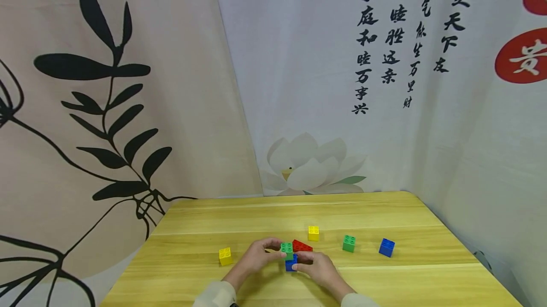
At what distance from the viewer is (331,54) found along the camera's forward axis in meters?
0.568

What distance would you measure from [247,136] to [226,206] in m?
0.335

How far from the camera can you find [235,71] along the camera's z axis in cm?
56.8

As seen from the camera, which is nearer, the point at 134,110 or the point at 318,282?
the point at 318,282

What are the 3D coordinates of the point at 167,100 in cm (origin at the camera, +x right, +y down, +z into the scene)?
(-33.7, -18.0, 62.6)

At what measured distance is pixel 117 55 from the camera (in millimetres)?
547

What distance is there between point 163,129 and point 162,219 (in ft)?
1.225

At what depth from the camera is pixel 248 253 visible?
19.70 inches

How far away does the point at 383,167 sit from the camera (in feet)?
2.551

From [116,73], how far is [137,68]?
55 mm

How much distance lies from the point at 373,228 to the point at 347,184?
0.210m

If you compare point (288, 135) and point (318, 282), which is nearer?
point (318, 282)

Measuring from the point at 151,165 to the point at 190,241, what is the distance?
0.319 m

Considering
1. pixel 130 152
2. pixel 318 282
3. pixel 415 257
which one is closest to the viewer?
pixel 318 282

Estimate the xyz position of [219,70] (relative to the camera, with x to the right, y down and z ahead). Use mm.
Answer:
(-158, -254, 558)

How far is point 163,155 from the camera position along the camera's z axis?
2.388 ft

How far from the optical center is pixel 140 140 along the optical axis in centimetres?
66.2

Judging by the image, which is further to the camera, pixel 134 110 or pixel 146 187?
pixel 146 187

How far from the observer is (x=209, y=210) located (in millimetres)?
793

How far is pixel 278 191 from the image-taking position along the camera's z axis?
846mm

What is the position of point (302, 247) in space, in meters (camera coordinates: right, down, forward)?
(0.076, 0.308, 0.603)

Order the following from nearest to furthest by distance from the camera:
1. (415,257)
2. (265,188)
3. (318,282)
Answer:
(318,282)
(415,257)
(265,188)

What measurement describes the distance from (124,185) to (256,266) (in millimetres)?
471
